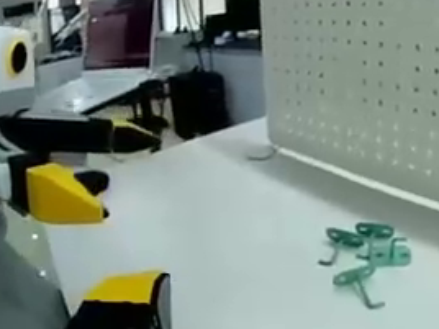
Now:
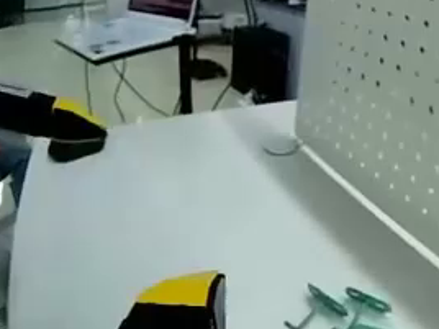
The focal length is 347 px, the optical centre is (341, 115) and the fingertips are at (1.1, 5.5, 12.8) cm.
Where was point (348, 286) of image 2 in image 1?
[358, 223]
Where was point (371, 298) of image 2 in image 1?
[378, 227]
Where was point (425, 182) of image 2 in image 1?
[393, 149]
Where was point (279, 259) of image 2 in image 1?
[291, 227]
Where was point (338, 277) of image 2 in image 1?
[347, 223]
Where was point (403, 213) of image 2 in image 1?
[382, 176]
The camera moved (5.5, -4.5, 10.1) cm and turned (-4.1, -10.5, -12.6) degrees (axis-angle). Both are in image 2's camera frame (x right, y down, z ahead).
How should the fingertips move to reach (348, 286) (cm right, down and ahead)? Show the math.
Match in image 1: (358, 223)
Lens distortion: too large to triangulate
Depth: about 27.6 cm
Right of the camera: about 0.6 cm
Down from the camera: about 15.0 cm
From the fingertips = (right, down, depth) - fingertips = (0.6, 15.0, 27.6) - (1.1, 5.5, 12.8) = (-0.5, 9.5, 14.8) cm
Between the fingers? no
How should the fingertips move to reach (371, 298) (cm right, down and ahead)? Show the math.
Match in image 1: (378, 227)
Lens distortion: too large to triangulate
Depth: about 26.5 cm
Right of the camera: about 2.5 cm
Down from the camera: about 15.6 cm
From the fingertips = (right, down, depth) - fingertips = (2.5, 15.6, 26.5) - (1.1, 5.5, 12.8) = (1.4, 10.1, 13.7) cm
Between the fingers? no
